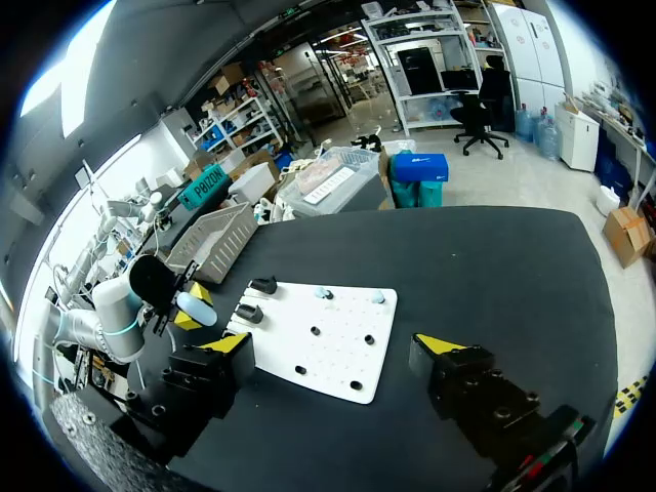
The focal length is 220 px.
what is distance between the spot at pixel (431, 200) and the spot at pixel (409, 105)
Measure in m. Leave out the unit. 2.13
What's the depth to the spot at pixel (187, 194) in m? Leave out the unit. 1.21
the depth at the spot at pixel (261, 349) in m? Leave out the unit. 0.31
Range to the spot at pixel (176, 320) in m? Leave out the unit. 0.22
